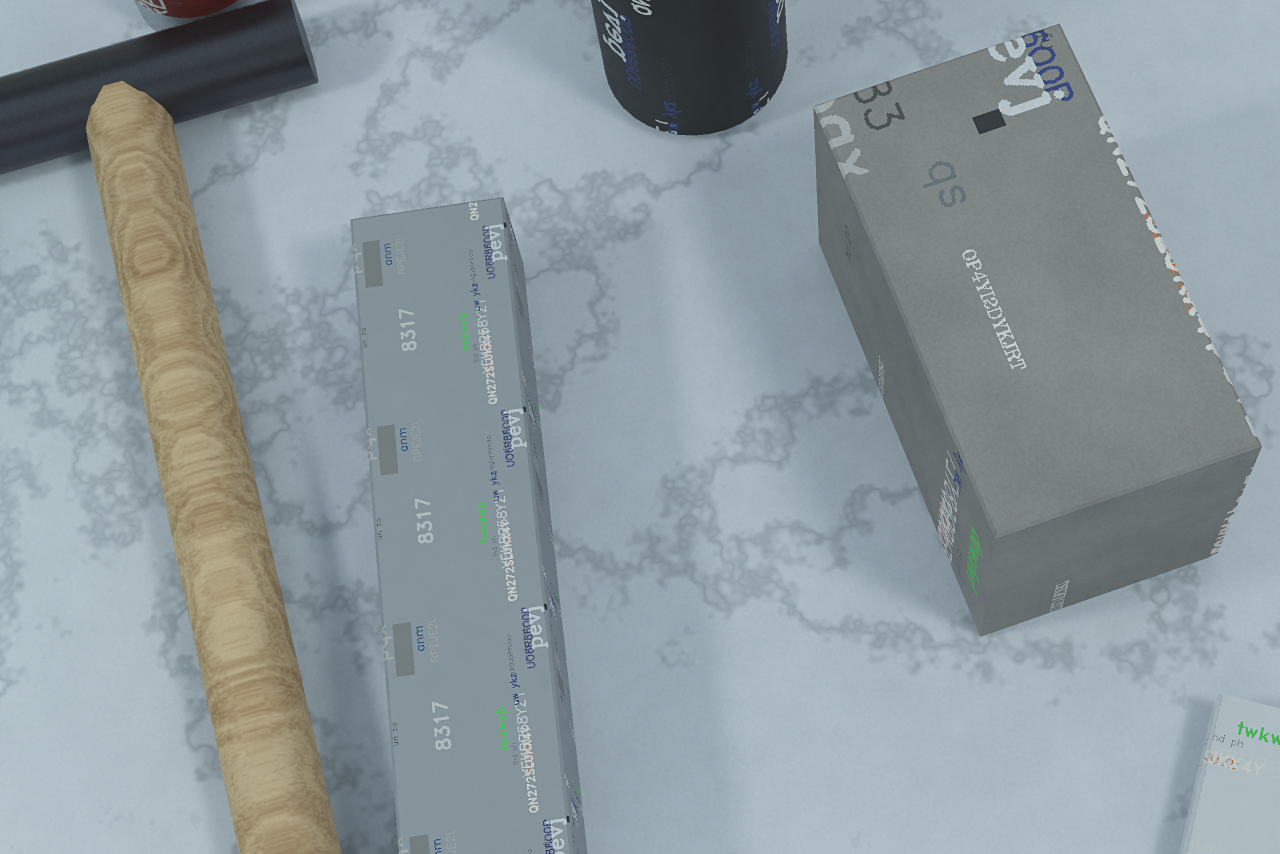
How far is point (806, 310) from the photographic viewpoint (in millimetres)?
648

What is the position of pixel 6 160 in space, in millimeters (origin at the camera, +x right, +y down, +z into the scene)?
(-181, -76, 672)

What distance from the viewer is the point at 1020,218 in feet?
1.862

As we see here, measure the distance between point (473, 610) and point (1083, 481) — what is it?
0.152 metres

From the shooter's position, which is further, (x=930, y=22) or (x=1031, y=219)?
(x=930, y=22)

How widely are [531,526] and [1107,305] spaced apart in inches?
5.95

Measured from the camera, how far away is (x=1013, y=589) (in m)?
0.579

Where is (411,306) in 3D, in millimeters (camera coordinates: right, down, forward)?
(-60, -31, 613)

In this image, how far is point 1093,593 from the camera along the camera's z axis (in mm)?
605

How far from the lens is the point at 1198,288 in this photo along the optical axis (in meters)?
0.640

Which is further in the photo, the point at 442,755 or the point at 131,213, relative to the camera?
the point at 131,213

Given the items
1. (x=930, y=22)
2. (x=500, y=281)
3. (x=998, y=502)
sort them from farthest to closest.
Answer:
(x=930, y=22)
(x=500, y=281)
(x=998, y=502)

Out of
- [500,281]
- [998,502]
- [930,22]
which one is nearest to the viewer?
[998,502]

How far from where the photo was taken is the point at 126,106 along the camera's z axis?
2.175ft

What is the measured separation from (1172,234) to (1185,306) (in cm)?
9.7

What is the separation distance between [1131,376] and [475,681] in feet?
0.569

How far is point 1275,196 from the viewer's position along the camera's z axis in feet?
2.128

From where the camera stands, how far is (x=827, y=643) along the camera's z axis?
24.07 inches

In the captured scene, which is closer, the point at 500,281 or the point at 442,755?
the point at 442,755

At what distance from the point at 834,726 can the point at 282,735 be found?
14.0 centimetres

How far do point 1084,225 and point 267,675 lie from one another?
0.763 ft

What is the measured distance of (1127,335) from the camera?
0.553 meters

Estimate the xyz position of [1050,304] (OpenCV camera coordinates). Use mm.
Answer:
(98, -29, 558)
